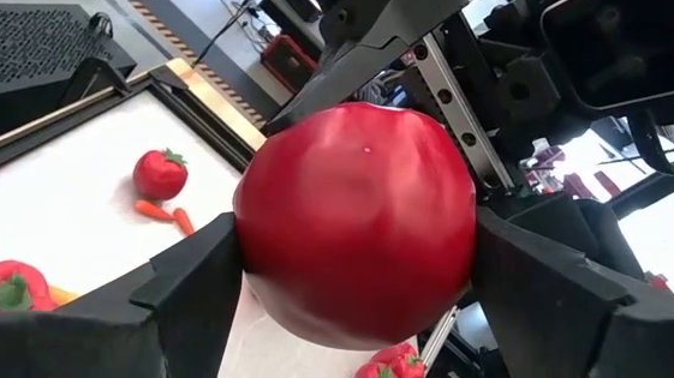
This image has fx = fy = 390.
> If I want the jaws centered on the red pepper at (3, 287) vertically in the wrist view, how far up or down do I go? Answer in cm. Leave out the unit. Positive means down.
12.3
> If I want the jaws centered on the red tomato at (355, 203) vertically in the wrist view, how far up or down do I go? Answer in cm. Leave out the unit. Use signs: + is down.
-1.9
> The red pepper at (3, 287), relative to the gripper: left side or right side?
left
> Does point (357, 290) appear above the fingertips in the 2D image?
no
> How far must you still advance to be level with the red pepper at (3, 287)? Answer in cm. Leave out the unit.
13.6
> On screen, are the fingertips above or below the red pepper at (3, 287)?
above
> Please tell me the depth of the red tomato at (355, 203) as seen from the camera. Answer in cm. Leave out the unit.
8.4
